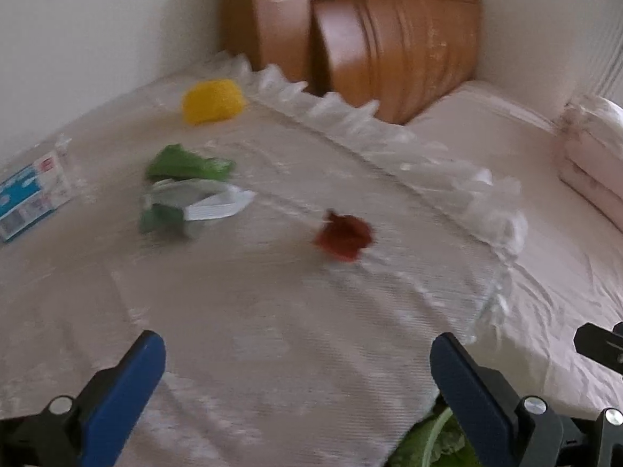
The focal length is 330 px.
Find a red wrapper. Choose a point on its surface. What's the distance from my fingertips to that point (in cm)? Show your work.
Where the fingertips would meet: pixel (296, 334), depth ≈ 13.1 cm
Red wrapper: pixel (343, 239), depth ≈ 26.9 cm
Forward = object depth - fingertip depth = 26.9 - 13.1 = 13.8 cm
Right of the fingertips ≈ 3.9 cm
Down from the fingertips ≈ -4.3 cm
Distance = √(forward² + right² + down²) = √(13.8² + 3.9² + (-4.3)²) = 15.0 cm
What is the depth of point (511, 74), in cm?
127.2
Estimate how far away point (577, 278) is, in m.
0.678
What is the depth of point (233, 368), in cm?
21.9
